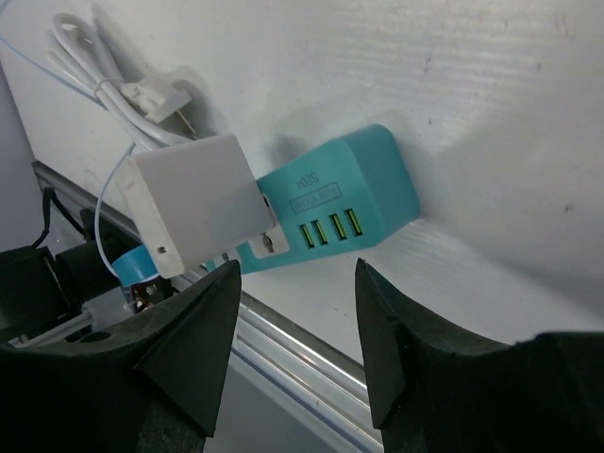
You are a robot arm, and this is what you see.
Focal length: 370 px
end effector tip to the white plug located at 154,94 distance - 16.3cm
